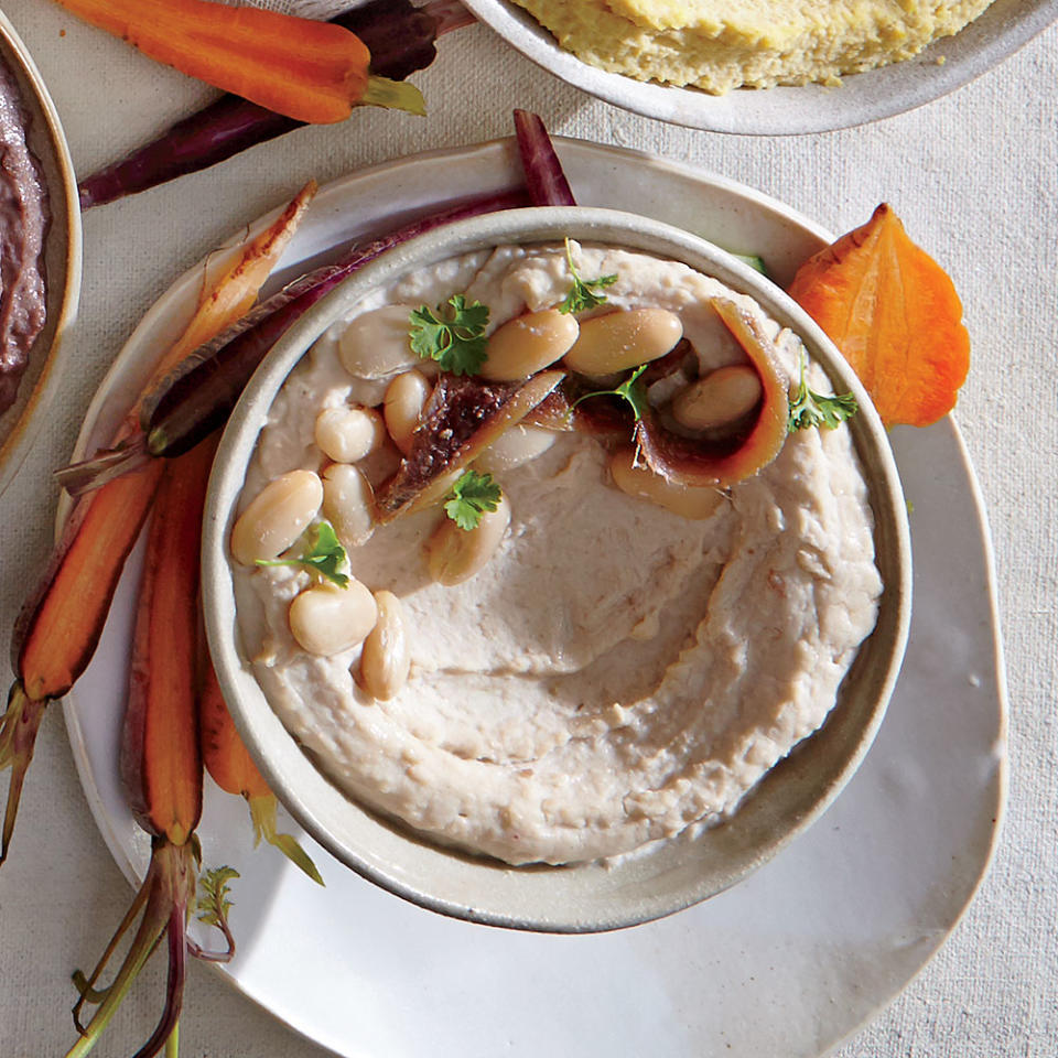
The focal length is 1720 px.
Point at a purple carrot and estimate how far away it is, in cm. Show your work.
Location: (244, 354)
Endpoints: (68, 489), (521, 192)
Size in pixels = sqrt((521 - 68)^2 + (489 - 192)^2) = 542 px
Real size: about 10.1 cm
Depth = focal length * real size / size in pixels = 1720 * 10.1 / 542 = 32.1 cm
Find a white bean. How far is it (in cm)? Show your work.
Location: (624, 341)
Endpoints: (564, 358), (682, 323)
Size in pixels = sqrt((682 - 564)^2 + (358 - 323)^2) = 123 px
Real size: about 2.2 cm
Depth = focal length * real size / size in pixels = 1720 * 2.2 / 123 = 30.8 cm
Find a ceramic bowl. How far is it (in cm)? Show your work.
Location: (583, 881)
Endpoints: (462, 225), (627, 925)
Size in pixels = sqrt((627 - 462)^2 + (925 - 225)^2) = 719 px
Real size: about 13.1 cm
Depth = focal length * real size / size in pixels = 1720 * 13.1 / 719 = 31.3 cm
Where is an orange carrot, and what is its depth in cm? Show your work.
Location: (240, 770)
Endpoints: (205, 654), (320, 883)
Size in pixels = sqrt((320 - 205)^2 + (883 - 654)^2) = 256 px
Real size: about 5.0 cm
Depth = focal length * real size / size in pixels = 1720 * 5.0 / 256 = 33.6 cm
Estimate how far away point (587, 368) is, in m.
0.308
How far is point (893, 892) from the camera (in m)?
0.360
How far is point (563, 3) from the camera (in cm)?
30.6
